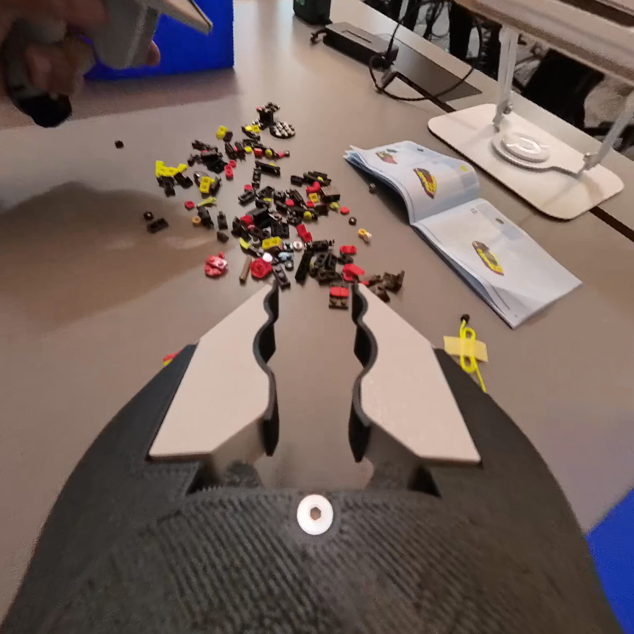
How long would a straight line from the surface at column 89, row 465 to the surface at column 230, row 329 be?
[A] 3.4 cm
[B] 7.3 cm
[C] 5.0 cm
C

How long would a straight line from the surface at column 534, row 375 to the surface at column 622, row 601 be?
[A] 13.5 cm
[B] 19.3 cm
A

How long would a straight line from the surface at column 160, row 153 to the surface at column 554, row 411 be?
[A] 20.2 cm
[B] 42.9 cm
B

